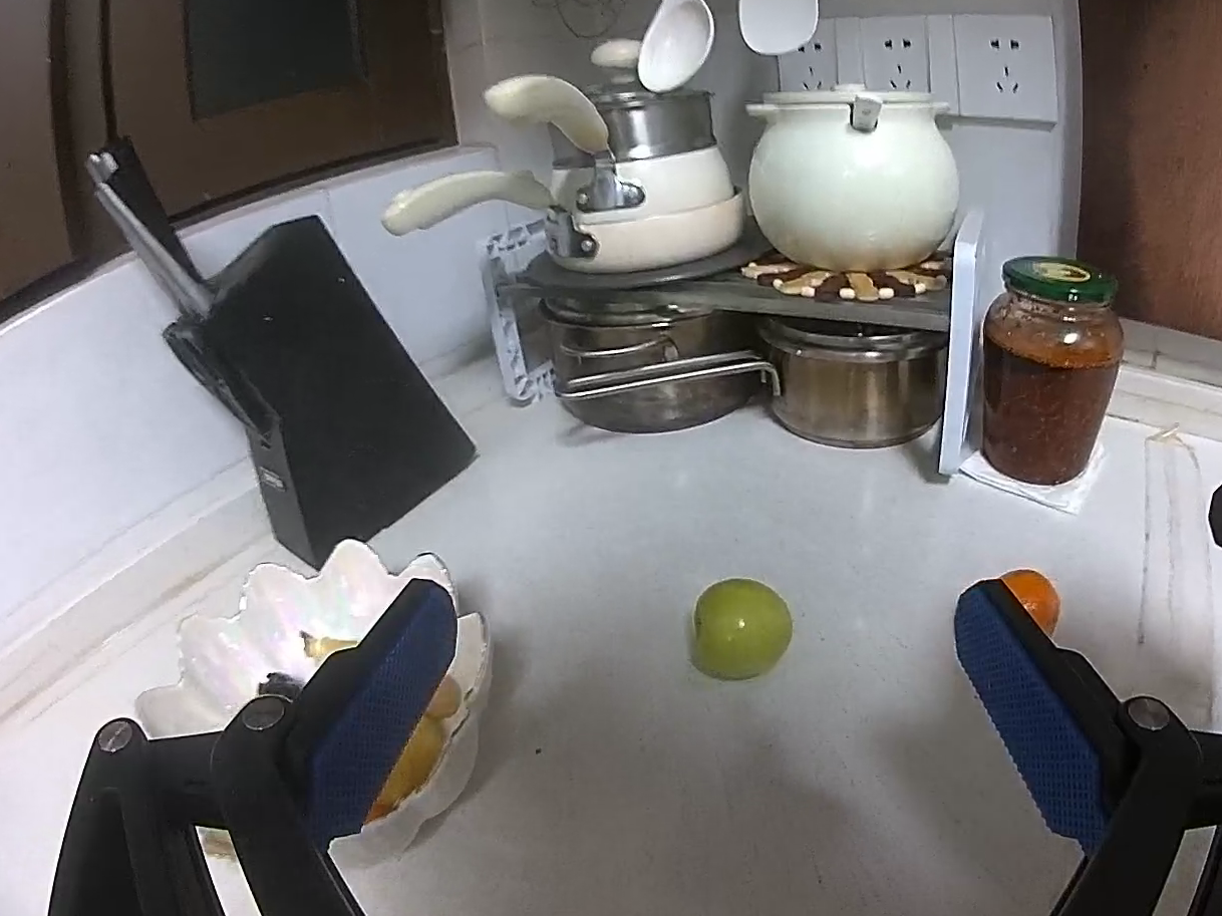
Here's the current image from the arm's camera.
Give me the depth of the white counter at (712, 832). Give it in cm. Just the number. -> 20.9
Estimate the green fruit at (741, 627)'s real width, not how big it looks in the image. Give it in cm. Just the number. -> 4.9
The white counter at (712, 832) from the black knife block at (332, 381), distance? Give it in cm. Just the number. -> 34.8
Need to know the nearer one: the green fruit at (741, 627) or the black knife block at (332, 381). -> green fruit
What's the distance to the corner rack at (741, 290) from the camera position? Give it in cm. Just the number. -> 42.5
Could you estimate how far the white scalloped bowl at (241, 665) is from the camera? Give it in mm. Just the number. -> 244
